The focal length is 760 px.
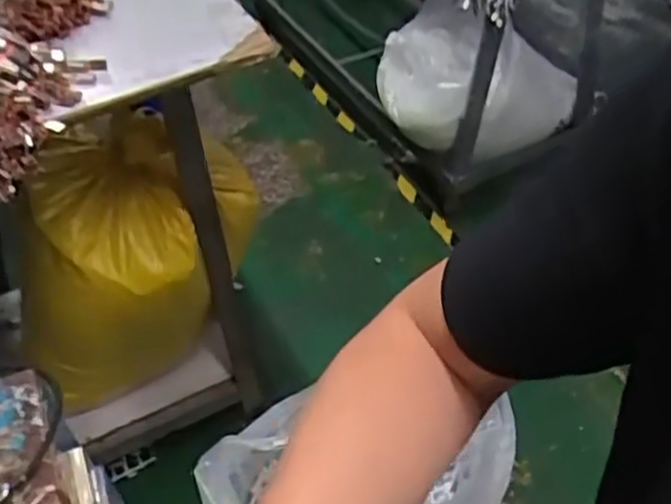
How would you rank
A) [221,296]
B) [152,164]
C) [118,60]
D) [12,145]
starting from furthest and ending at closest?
[221,296], [152,164], [118,60], [12,145]

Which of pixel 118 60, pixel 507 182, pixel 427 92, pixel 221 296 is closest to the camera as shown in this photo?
pixel 118 60

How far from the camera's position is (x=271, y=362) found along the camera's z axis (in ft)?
4.648

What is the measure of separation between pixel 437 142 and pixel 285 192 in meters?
0.410

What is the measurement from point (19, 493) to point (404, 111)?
125.8cm

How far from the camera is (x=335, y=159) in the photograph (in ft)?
6.275

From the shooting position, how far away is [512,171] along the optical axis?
1.726 metres

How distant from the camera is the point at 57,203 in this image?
3.337ft

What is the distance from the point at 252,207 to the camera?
111.1 centimetres

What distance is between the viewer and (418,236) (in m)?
1.801

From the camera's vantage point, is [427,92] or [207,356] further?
[427,92]

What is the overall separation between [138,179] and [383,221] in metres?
0.841

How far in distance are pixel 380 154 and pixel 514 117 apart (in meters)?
0.380

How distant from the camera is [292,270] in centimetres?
172.3

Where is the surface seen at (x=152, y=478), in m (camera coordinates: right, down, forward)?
(-0.339, 0.420, 1.415)

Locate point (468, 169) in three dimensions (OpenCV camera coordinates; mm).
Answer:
(295, -184, 1681)

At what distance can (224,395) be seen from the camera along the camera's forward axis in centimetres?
136.2

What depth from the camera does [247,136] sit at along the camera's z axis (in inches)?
78.13

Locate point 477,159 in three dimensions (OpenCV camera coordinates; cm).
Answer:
(31.4, -20.4, 167.5)

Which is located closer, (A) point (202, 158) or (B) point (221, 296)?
(A) point (202, 158)

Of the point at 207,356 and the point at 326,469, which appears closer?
the point at 326,469

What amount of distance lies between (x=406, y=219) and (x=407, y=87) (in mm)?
357

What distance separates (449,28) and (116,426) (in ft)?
3.176
